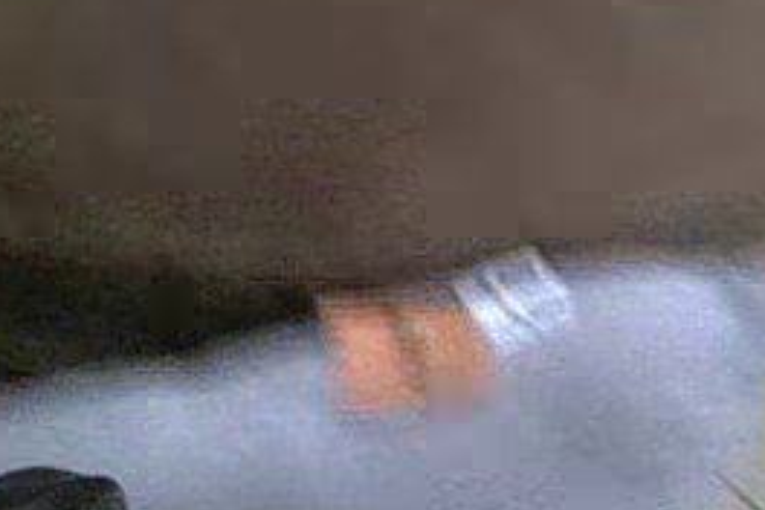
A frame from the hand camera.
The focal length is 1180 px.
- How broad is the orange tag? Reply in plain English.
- Something like 4.7 centimetres.
